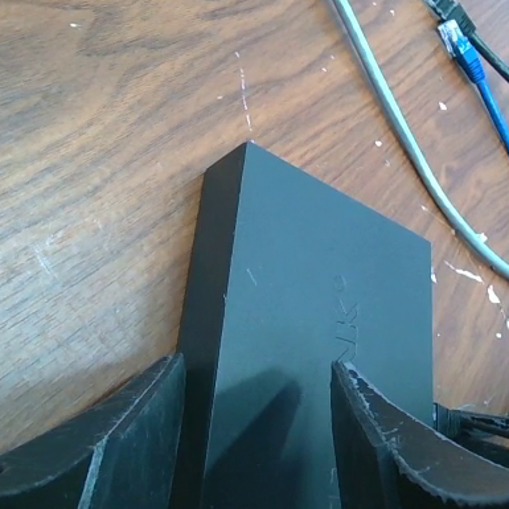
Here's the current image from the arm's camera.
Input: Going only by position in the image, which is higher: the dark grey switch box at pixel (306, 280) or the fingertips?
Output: The dark grey switch box at pixel (306, 280).
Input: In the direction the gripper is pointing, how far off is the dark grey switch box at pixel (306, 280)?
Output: 31 mm.
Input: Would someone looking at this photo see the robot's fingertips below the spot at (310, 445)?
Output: No.
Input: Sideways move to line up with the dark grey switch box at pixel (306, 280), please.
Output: 15 mm to the right.
